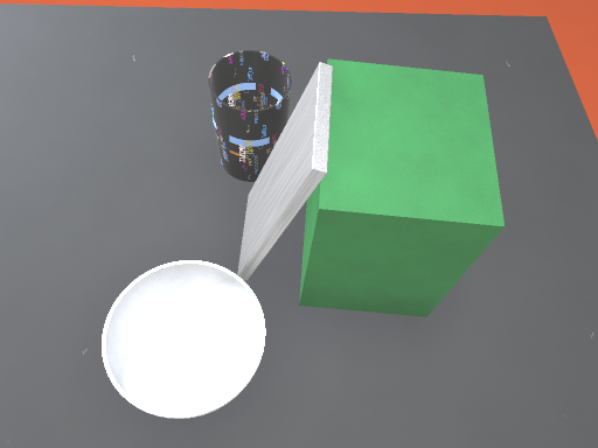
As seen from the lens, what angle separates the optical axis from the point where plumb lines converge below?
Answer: 29 degrees
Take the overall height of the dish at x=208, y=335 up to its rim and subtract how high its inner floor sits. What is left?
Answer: 0.9 in
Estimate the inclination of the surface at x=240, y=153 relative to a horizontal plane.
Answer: 88 degrees
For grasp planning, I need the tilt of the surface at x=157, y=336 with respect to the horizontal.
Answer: 0 degrees
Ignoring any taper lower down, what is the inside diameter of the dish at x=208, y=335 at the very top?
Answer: 3.5 in
